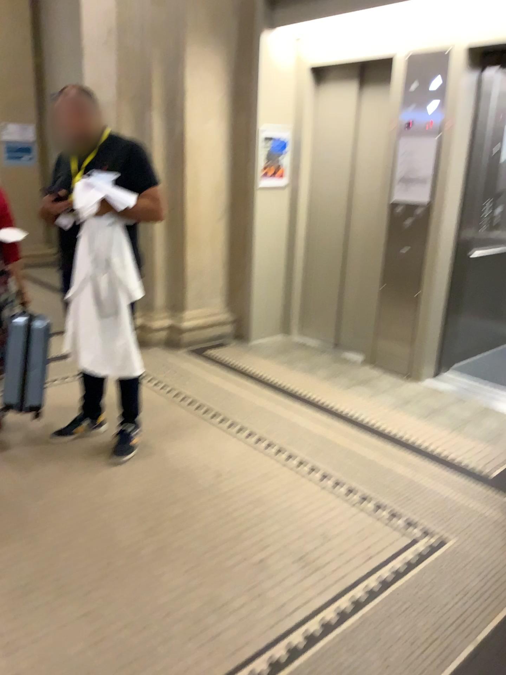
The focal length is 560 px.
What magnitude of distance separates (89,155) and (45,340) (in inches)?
38.6

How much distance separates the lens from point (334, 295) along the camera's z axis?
15.4 ft

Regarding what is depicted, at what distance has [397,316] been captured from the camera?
4082 mm

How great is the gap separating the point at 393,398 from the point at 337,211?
5.29 ft

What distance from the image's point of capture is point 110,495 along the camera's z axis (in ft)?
8.46

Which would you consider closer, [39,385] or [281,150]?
[39,385]

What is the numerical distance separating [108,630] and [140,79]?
3.71 metres

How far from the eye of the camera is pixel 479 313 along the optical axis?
4344 millimetres

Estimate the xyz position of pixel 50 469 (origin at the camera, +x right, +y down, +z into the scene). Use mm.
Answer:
(-1004, 658, 2768)

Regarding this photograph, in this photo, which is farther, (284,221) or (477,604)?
(284,221)

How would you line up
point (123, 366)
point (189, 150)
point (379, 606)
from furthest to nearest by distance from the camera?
point (189, 150)
point (123, 366)
point (379, 606)

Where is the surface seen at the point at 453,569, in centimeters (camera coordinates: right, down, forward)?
(78, 91, 220)

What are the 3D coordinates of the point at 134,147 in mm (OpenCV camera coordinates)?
(-558, -875, 2623)

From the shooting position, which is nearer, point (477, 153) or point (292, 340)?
point (477, 153)

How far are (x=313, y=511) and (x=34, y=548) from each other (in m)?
1.18

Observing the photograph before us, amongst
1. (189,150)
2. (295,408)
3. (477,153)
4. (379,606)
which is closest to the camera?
(379,606)

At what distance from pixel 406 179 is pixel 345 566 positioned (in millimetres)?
2656

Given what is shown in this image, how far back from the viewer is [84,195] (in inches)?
98.3

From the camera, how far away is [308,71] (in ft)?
14.4

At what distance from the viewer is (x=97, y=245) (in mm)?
2539

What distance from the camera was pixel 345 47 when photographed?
4031 mm

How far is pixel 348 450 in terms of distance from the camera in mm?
3080

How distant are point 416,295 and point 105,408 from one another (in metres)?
2.21
